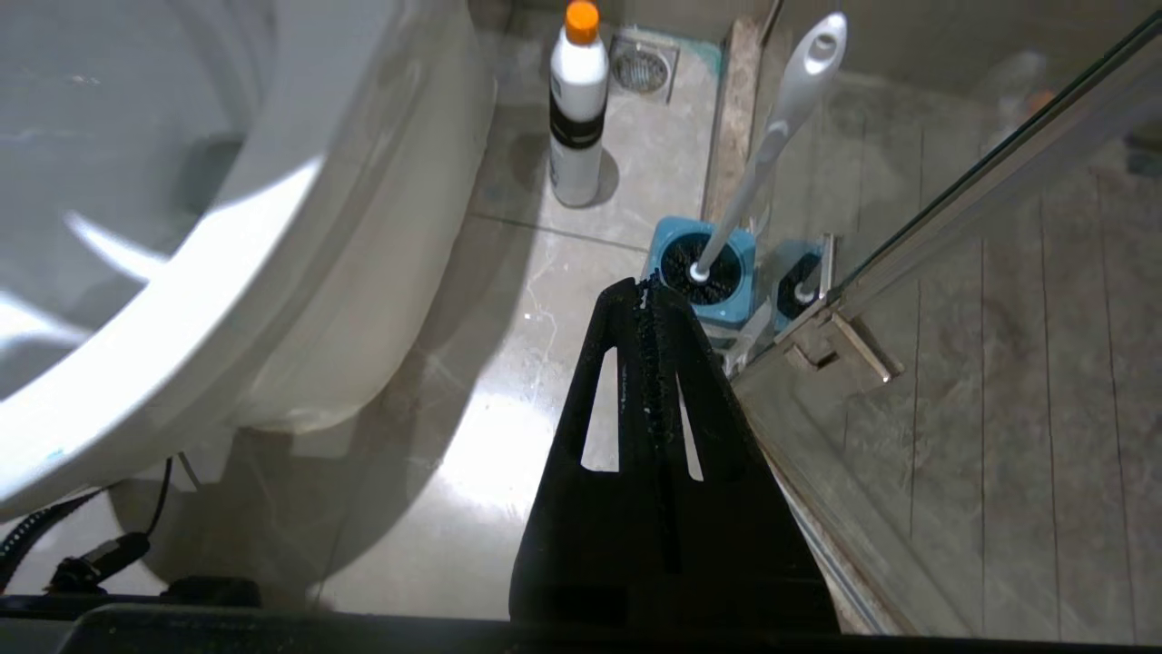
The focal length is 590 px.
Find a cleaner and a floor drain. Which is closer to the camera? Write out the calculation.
Cleaner: at (576, 109), depth ≈ 58.0 cm
Floor drain: at (641, 65), depth ≈ 81.5 cm
Depths: 58.0 < 81.5
Closer: cleaner
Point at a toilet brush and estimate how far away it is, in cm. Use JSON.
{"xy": [781, 118], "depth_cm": 36.1}
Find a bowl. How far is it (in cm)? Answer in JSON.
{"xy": [227, 254], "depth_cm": 29.5}
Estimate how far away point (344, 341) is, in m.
0.561
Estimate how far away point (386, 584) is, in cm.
61.4
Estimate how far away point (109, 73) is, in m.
0.458
